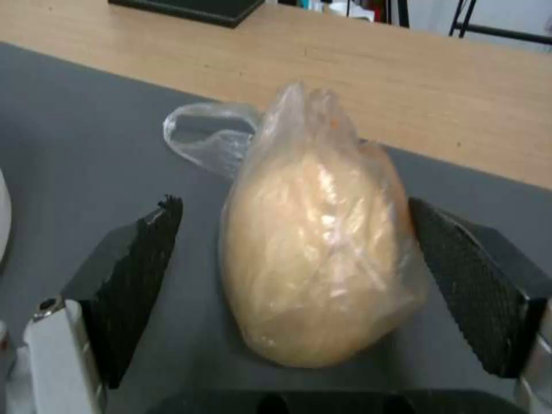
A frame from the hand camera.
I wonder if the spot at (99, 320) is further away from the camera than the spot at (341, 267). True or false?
False
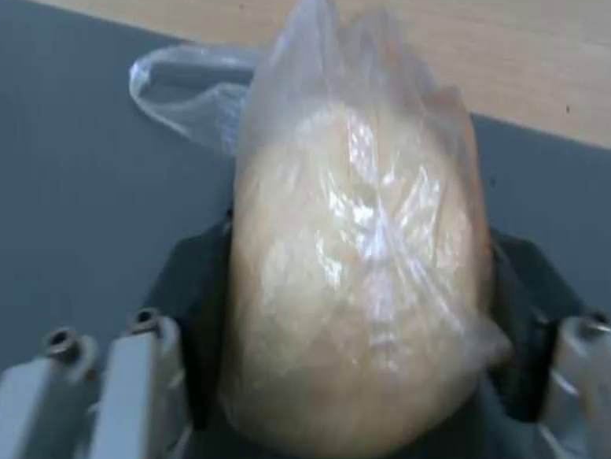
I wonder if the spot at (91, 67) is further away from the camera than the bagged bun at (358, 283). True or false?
True
